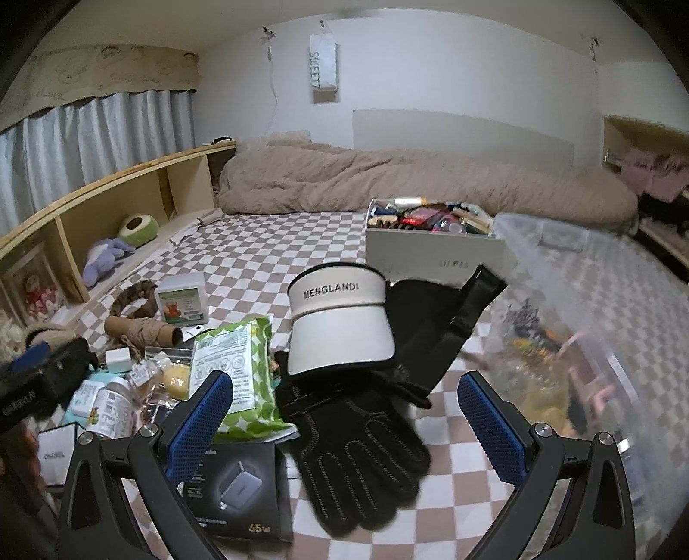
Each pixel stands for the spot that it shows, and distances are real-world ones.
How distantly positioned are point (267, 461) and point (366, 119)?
1.244m

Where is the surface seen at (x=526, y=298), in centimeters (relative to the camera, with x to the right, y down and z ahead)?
(17.6, 0.2, 21.9)

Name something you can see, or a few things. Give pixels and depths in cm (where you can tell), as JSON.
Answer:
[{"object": "black glove", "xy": [358, 457], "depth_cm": 22.2}, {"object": "grey box", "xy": [431, 253], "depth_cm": 50.0}, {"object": "black strap", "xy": [470, 319], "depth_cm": 26.1}, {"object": "clear bin", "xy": [603, 328]}, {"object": "black charger box", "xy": [241, 487], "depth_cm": 17.7}, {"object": "checked bed", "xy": [280, 249], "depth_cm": 70.3}]

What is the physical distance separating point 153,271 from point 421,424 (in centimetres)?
74.5

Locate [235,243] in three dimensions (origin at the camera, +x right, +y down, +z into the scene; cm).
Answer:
(-33.7, -16.3, 74.8)

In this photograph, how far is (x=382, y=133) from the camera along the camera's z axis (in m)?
1.023

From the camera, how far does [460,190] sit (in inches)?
32.25

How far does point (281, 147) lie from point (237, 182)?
0.227 meters

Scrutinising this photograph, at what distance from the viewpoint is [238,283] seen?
575 millimetres

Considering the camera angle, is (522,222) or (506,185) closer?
(522,222)

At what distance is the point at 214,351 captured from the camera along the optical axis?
304 mm

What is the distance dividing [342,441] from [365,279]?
0.734 ft

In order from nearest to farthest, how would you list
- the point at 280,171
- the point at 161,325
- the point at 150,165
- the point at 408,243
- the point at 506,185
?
1. the point at 161,325
2. the point at 408,243
3. the point at 150,165
4. the point at 506,185
5. the point at 280,171

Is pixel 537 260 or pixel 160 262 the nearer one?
pixel 537 260

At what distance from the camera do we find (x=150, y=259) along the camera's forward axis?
653mm

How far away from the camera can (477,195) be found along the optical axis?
80.1 centimetres

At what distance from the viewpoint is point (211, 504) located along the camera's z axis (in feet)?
0.522

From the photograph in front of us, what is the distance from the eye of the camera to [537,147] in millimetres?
883
